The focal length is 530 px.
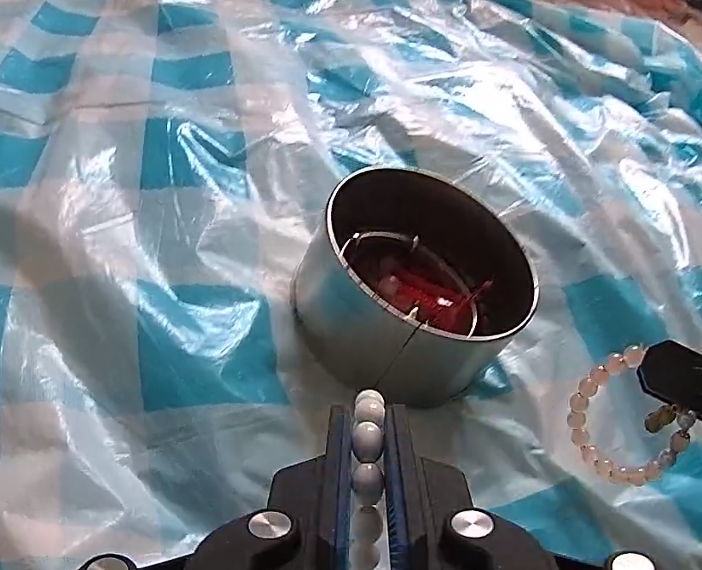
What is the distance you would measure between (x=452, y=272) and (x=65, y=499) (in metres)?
0.190

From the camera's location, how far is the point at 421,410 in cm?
21.4

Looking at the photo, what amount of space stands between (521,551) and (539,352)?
19.8cm

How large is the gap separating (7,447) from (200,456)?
68mm

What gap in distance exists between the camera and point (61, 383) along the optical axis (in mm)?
162

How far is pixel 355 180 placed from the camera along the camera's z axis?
225 millimetres

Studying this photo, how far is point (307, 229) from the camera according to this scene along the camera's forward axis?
25.6cm

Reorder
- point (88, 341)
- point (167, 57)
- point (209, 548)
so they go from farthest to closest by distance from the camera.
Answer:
point (167, 57) > point (88, 341) > point (209, 548)

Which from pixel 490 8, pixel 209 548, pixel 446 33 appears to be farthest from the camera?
pixel 490 8

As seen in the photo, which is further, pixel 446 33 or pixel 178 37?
pixel 446 33

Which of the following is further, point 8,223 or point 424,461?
point 8,223

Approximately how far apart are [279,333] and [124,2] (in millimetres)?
383

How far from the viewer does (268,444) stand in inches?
6.87

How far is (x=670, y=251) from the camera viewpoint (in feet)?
1.062

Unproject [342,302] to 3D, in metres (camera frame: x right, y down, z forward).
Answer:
(-0.003, 0.006, 0.194)

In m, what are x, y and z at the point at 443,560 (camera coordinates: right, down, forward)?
(0.014, 0.042, 0.072)

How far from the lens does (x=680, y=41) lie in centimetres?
61.2

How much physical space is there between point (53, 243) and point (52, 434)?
81mm

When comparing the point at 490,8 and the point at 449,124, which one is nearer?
the point at 449,124

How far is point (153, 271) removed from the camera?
0.201 meters

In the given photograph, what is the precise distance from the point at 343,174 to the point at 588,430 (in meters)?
0.188

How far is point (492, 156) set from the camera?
13.33 inches

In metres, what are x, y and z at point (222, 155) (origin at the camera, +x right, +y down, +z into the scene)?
(-0.067, -0.067, 0.263)
